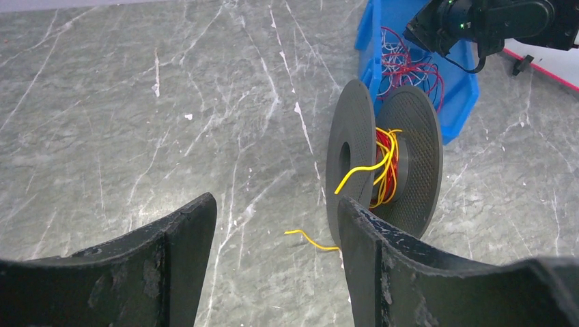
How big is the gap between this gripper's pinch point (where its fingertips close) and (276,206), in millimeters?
287

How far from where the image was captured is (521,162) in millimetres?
504

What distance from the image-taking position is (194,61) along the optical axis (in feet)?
1.70

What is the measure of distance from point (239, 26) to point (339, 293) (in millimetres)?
496

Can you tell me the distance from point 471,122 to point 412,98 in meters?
0.28

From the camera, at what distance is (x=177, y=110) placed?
0.48 meters

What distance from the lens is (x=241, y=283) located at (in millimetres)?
388

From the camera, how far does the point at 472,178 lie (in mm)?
482

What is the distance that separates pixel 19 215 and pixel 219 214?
26.6cm

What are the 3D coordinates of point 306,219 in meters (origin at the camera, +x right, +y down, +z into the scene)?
(0.025, 0.079, 0.429)

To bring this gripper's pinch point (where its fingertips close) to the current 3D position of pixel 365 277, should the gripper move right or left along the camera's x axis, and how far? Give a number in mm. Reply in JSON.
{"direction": "right", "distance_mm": 31}

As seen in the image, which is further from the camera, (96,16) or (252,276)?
(96,16)

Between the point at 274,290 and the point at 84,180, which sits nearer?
the point at 274,290

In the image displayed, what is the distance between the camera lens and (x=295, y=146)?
47.3 cm

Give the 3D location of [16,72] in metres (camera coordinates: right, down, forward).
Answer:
(-0.443, -0.151, 0.476)

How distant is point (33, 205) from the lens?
1.311ft

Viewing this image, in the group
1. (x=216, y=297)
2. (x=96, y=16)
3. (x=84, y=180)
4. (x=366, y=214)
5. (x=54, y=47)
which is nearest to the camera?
(x=366, y=214)

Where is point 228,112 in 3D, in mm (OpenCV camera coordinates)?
(-99, -87, 485)

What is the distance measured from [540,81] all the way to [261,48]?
21.97 inches

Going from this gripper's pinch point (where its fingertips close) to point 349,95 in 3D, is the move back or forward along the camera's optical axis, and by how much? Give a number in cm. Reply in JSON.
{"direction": "forward", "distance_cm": 18.7}

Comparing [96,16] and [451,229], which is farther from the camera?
[96,16]

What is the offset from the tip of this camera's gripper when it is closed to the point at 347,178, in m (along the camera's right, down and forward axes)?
(0.065, -0.004, 0.146)

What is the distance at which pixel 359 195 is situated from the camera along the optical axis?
0.921 ft

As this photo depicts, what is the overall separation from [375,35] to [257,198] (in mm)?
296

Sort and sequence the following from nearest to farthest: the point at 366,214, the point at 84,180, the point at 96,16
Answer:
the point at 366,214 → the point at 84,180 → the point at 96,16

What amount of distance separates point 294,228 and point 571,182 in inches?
19.07

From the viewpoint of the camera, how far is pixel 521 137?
526mm
